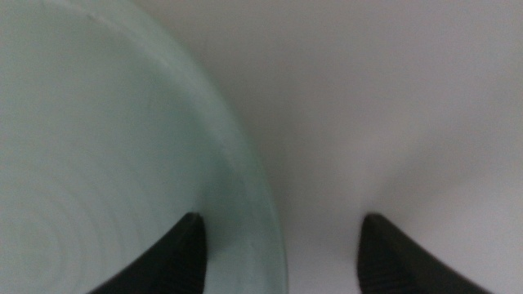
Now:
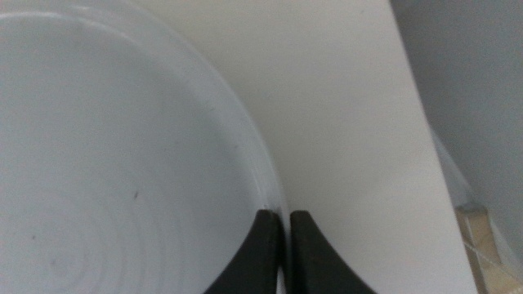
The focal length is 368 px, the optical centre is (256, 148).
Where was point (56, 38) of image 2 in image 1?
out of view
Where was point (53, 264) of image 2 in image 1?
out of view
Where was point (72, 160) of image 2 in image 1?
out of view
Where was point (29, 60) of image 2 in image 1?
out of view
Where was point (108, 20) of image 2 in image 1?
out of view
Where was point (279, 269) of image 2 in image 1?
on the gripper
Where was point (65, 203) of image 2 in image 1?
out of view
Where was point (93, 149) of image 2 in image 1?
out of view
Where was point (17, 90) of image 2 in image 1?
out of view
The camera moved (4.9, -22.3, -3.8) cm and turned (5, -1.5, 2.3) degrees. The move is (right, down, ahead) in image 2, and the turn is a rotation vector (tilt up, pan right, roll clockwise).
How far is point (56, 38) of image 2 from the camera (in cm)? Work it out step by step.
Match in image 1: out of view, so can't triangulate
Estimated depth: about 13.3 cm
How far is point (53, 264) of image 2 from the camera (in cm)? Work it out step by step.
Match in image 1: out of view, so can't triangulate
Estimated depth: about 14.2 cm
